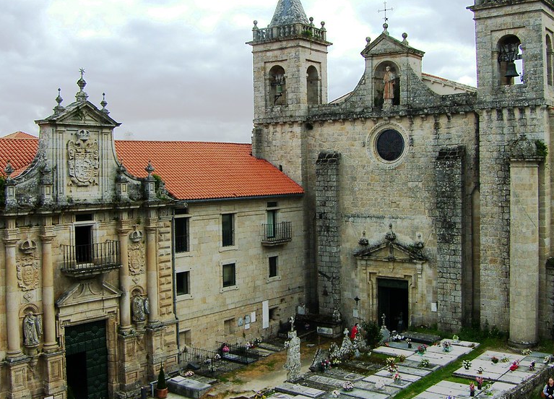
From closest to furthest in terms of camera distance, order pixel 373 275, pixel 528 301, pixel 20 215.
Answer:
1. pixel 20 215
2. pixel 528 301
3. pixel 373 275

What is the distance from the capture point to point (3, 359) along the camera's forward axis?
23.9m

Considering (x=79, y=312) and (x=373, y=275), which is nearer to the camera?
(x=79, y=312)

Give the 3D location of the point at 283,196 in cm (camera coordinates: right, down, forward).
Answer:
(36, -14, 3574)

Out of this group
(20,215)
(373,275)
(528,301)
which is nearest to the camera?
(20,215)

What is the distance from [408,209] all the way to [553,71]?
963 cm

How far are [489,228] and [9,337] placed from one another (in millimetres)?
21242

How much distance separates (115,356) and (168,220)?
6.17 metres

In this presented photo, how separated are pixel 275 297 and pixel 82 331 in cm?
1166

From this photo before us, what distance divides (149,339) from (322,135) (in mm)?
15257

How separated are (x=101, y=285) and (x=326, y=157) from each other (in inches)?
581

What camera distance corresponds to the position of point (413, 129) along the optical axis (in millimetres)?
33383

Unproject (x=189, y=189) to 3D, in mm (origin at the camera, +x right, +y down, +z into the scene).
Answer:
(-4128, -500, 30880)

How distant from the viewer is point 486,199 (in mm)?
30906

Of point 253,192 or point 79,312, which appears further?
point 253,192

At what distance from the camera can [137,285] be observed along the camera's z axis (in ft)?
92.7

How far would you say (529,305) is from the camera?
29.3 m

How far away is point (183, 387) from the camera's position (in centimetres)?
2747

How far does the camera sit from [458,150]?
1240 inches

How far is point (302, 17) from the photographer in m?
38.0

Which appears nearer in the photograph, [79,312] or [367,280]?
[79,312]

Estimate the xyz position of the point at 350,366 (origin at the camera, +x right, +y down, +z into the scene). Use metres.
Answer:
(3.12, 7.04, 27.82)

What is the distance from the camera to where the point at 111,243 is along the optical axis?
1072 inches
